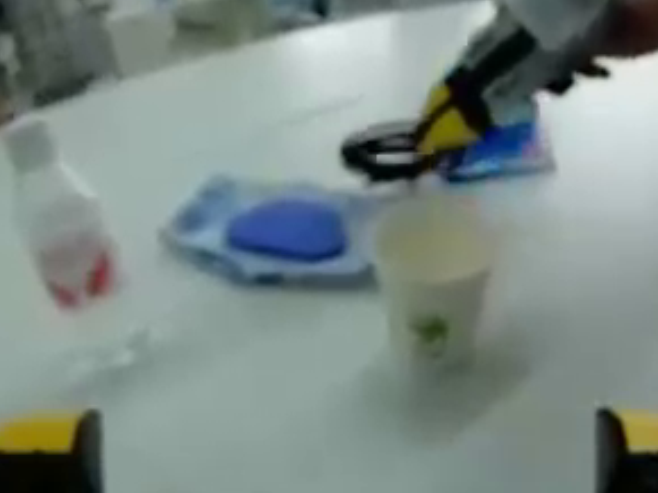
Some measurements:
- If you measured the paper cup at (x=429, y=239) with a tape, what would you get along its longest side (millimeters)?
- Best guess, 104 millimeters.
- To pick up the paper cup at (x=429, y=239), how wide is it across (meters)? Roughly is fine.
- 0.06 meters or so.
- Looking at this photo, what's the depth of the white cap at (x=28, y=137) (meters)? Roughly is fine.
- The camera is 0.22 meters from the white cap at (x=28, y=137).
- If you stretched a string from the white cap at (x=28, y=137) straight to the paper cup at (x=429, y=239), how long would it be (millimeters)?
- Roughly 241 millimeters in a straight line.
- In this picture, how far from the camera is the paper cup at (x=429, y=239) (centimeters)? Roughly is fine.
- Around 29 centimeters.
